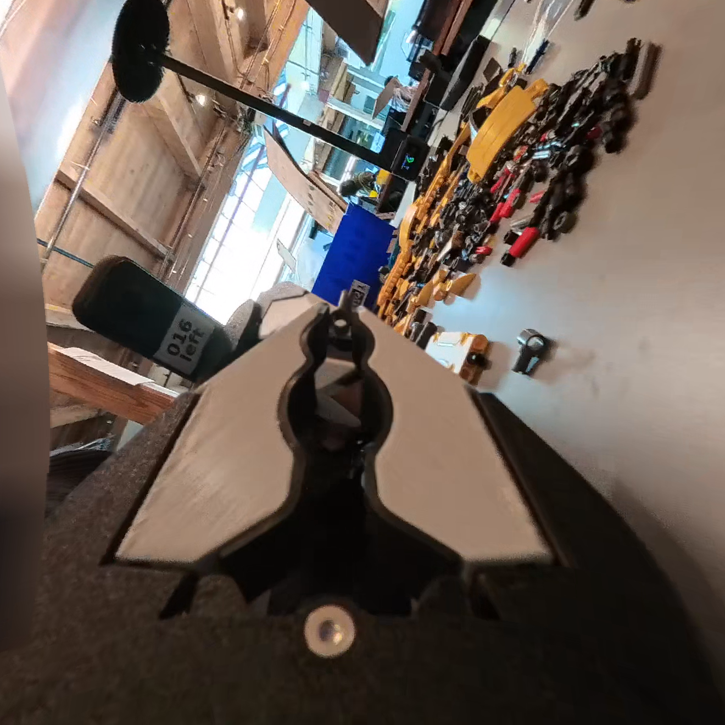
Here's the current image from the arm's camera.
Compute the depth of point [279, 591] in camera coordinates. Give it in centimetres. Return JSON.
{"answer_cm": 23.7}
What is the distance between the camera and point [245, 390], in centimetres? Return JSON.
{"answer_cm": 9.5}
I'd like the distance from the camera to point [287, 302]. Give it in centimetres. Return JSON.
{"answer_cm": 23.8}
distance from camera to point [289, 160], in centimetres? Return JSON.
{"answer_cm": 152.5}
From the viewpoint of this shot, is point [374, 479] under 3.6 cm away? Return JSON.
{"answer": false}
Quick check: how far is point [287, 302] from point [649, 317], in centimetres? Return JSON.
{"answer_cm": 16.9}
